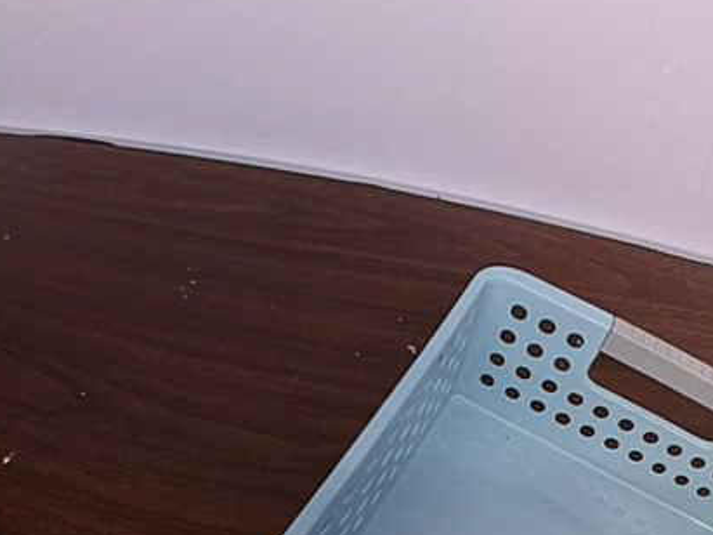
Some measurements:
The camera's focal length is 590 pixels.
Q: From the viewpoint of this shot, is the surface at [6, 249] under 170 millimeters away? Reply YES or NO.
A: NO.
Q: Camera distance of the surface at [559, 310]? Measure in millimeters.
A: 253
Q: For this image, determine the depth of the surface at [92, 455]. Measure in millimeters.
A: 249
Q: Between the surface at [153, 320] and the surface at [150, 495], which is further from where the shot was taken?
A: surface at [153, 320]
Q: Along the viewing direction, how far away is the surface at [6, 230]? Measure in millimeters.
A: 360
